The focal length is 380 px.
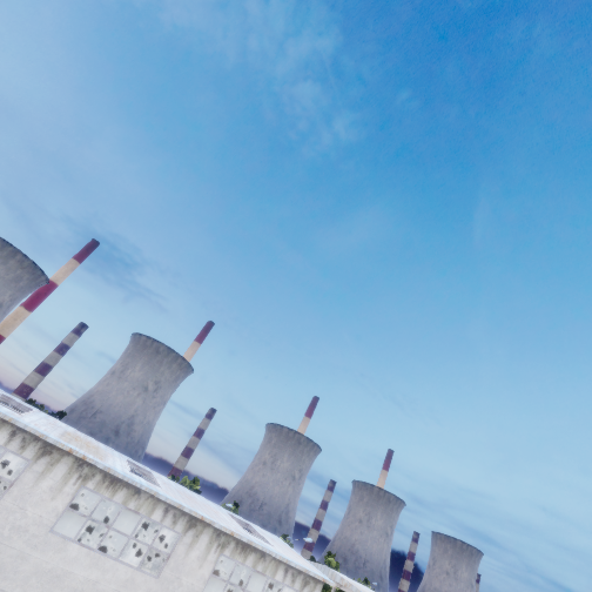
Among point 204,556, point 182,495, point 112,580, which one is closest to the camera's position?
point 112,580

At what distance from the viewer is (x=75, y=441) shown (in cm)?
2075

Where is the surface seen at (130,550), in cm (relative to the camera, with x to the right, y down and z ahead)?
(-1357, 2142, 3123)

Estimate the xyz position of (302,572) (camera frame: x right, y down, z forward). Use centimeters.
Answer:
(46, 1654, 2158)

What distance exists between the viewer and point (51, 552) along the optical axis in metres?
16.8

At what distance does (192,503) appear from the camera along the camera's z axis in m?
21.9

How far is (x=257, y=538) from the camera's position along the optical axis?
74.0 feet

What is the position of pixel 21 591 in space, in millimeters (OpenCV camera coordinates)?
(-11460, 12577, 16004)

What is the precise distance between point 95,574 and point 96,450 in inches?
246

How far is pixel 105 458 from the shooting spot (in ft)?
66.9

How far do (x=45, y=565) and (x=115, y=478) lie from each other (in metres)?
4.03

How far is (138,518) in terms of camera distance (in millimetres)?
32162

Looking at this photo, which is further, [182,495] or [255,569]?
[182,495]

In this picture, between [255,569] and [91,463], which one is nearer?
[91,463]

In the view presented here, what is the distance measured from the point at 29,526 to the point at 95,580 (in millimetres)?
3850

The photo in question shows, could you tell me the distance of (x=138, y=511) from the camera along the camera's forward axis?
18.8m

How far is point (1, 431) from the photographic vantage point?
17373mm

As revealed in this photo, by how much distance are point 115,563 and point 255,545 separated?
6.94 meters

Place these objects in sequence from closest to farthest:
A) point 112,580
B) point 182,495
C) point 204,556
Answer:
1. point 112,580
2. point 204,556
3. point 182,495

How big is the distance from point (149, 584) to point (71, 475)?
653 cm

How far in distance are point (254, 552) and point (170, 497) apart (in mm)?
5752

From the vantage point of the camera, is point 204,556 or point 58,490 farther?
point 204,556

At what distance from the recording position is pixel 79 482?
59.3 feet
